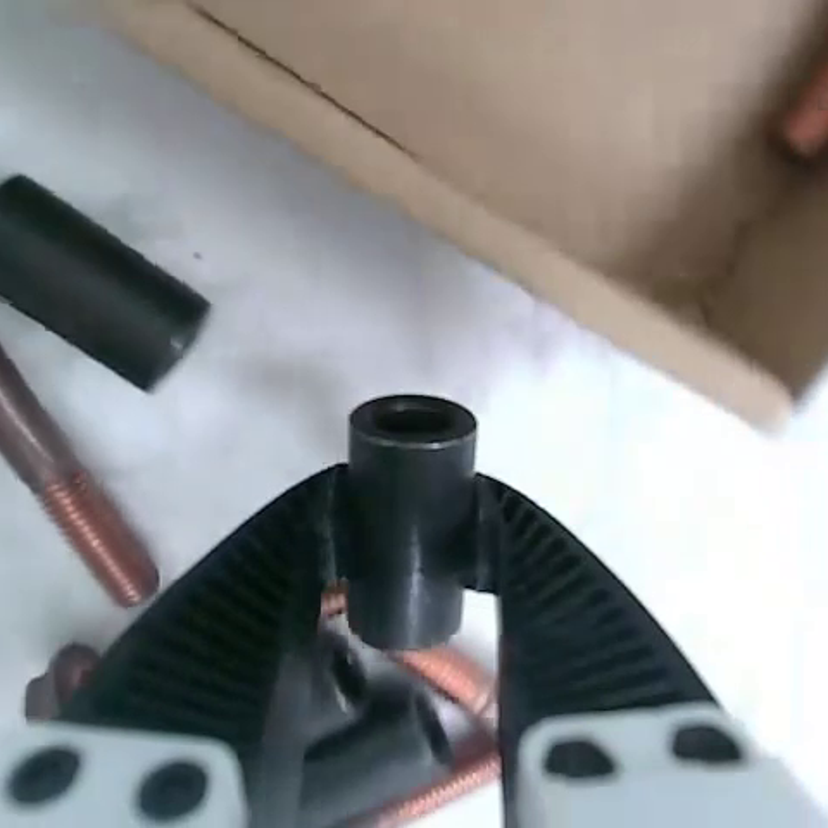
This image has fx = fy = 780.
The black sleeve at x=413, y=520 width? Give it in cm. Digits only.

2.1

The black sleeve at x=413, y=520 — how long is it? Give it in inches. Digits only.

1.6

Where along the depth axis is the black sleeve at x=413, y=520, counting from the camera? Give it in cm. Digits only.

11.4

